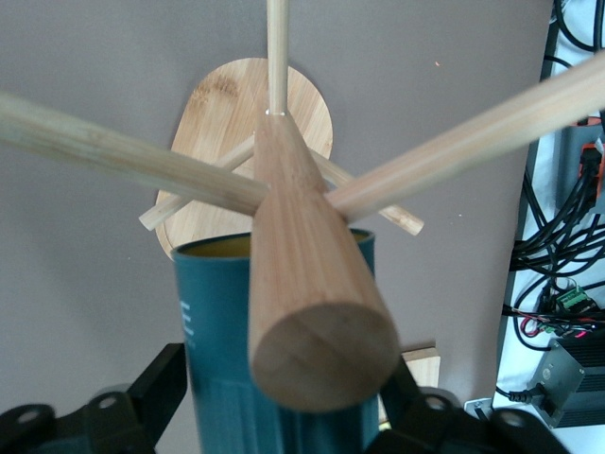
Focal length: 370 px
Query: What is the direct line distance between the cup located at column 218, row 379 and point column 235, row 144?
Result: Estimated: 235 mm.
Query: If I drew a straight line from point column 448, row 19 to point column 214, row 313, how long would it be?
Result: Looks like 312 mm.
Query: Is distance camera to the cup located at column 218, row 379 smaller than 200 mm? (Y/N)
Result: Y
Query: How far into the scene is point column 60, row 325, counting from the camera?
Result: Looks like 389 mm.
Query: Report the depth value at point column 235, row 144.
Result: Close to 315 mm.
Query: camera to point column 321, row 432 distance pls
Result: About 104 mm.
